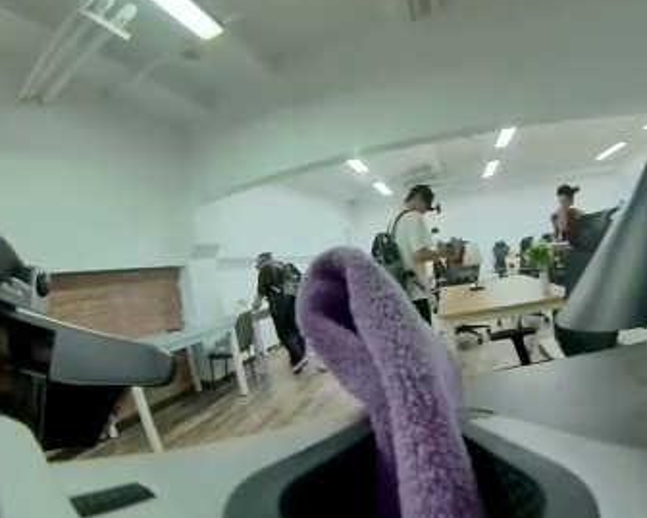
The distance from the camera to the point at x=574, y=235 exceeds that to the cloth at pixel x=407, y=432 by 0.88 m.
From the viewpoint of this photo, the point at x=493, y=22 is 1.85 m away.
The point at x=551, y=183 appears at a camera distance of 3.87 m.
Measured point to point, the point at x=644, y=420 and the cloth at pixel x=407, y=432 are 0.54 m apart.
